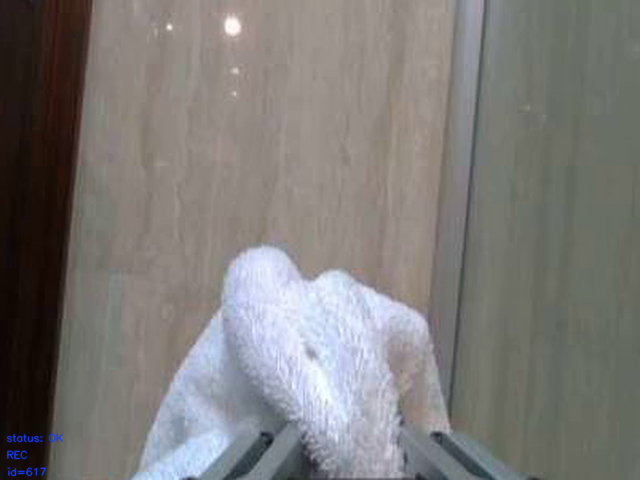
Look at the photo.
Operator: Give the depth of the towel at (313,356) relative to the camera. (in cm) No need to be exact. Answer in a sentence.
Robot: The towel at (313,356) appears at a camera distance of 19 cm.
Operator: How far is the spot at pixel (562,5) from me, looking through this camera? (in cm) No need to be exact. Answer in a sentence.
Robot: From the viewpoint of this photo, the spot at pixel (562,5) is 56 cm away.
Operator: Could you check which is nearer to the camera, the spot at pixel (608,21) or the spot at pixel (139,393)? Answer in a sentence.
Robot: Out of the spot at pixel (608,21) and the spot at pixel (139,393), closest to the camera is the spot at pixel (608,21).
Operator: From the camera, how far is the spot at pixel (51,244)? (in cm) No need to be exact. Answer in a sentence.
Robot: The distance from the camera to the spot at pixel (51,244) is 64 cm.
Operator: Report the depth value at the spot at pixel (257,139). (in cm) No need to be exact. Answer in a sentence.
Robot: Along the camera's viewing axis, the spot at pixel (257,139) is 71 cm out.
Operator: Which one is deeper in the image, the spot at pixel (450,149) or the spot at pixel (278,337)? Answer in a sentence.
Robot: Measured from the camera, the farther of the spot at pixel (278,337) and the spot at pixel (450,149) is the spot at pixel (450,149).
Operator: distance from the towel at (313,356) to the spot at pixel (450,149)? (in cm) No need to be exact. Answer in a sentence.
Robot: The towel at (313,356) and the spot at pixel (450,149) are 58 cm apart.
